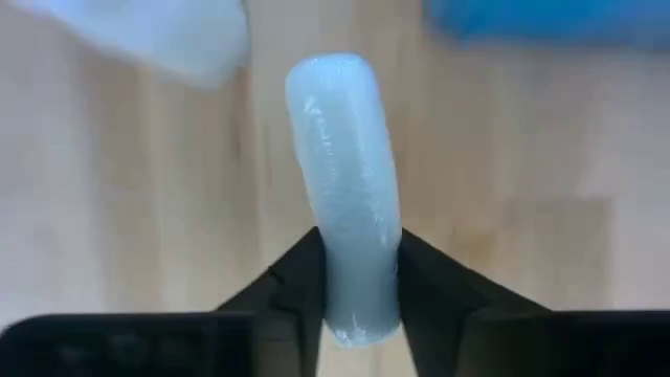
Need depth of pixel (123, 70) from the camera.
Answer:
12.4 centimeters
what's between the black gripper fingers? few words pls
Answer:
a pale, shiny rod-like item
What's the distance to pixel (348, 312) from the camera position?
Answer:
9.1 centimeters
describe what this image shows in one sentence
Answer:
A wrist or gripper camera view of black jaws around a pale, shiny elongated object, over a blurry light wood surface with a white item and a blue item near the top edge.
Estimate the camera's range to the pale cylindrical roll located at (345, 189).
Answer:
9.0 centimeters
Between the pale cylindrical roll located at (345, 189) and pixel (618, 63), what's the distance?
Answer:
11.1 centimeters
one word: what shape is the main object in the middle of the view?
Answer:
cylindrical
